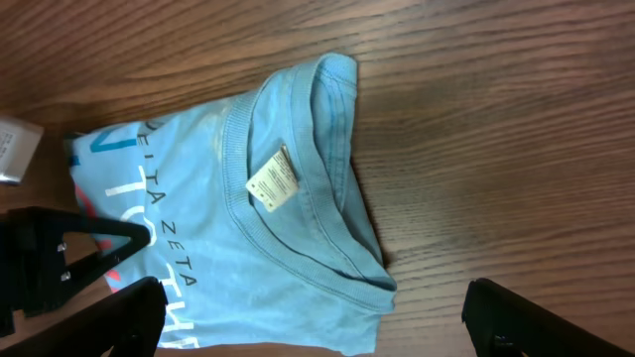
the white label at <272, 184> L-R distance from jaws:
Left by 0.030 m.
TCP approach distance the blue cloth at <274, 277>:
0.125 m.
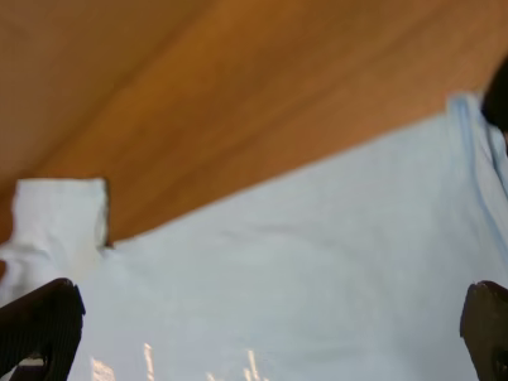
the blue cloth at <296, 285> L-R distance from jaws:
Right by 0.018 m.
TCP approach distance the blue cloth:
0.184 m.
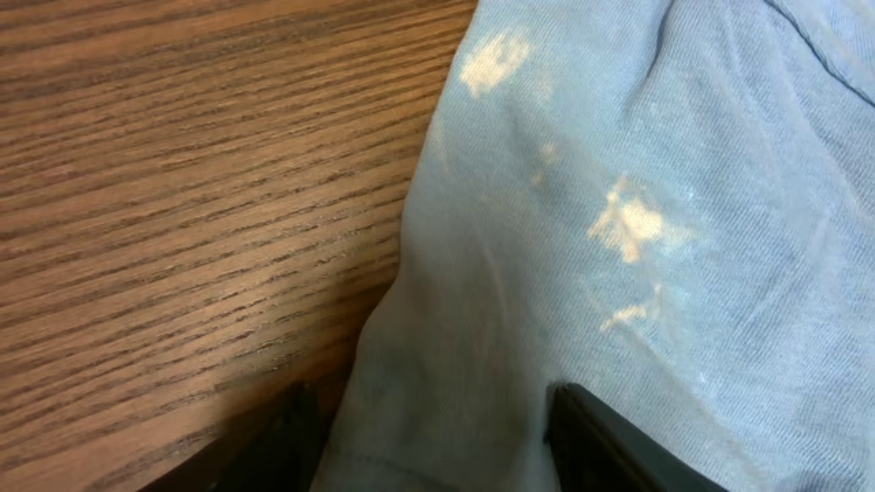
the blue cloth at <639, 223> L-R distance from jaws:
Right by 0.050 m.
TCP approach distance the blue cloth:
0.028 m.
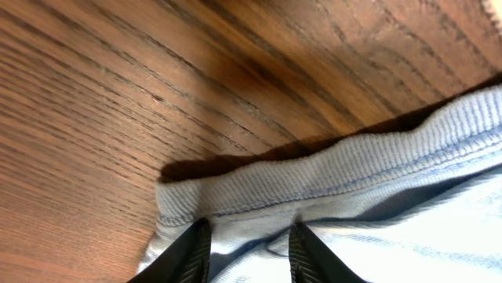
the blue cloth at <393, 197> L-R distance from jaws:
Right by 0.049 m.
